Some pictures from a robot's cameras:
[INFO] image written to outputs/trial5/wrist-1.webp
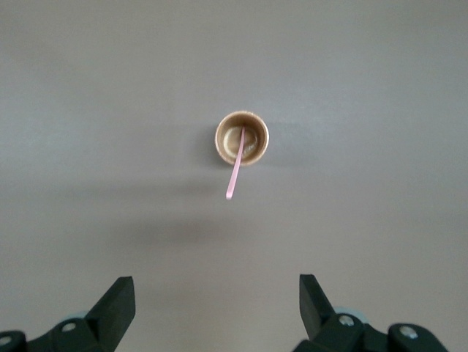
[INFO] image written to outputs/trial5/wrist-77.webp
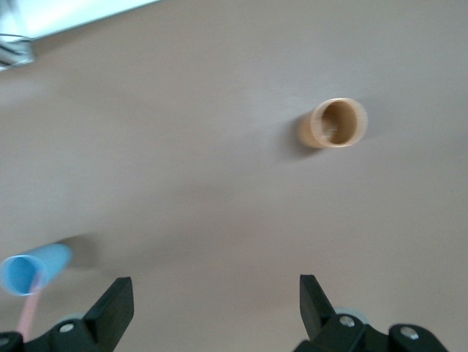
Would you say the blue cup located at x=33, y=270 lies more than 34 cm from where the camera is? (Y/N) Y
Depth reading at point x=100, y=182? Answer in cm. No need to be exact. 61 cm
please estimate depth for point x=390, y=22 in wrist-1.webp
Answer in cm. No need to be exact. 53 cm
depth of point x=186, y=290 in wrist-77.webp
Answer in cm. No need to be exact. 64 cm
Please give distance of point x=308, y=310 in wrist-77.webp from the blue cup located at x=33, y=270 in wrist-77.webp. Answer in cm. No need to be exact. 66 cm
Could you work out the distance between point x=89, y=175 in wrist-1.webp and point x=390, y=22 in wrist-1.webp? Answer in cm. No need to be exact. 65 cm
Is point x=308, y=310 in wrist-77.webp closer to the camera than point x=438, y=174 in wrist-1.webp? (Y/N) Y
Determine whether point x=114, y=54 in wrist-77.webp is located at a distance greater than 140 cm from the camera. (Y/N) N
